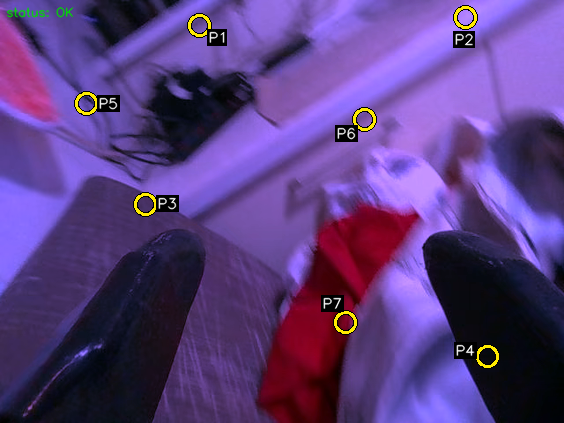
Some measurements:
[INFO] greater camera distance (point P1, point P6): Point P1
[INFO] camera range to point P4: 7.3 centimetres
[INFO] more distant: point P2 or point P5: Point P5
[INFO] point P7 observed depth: 32.9 centimetres
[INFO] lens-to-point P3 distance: 46.3 centimetres
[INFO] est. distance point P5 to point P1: 36.4 centimetres
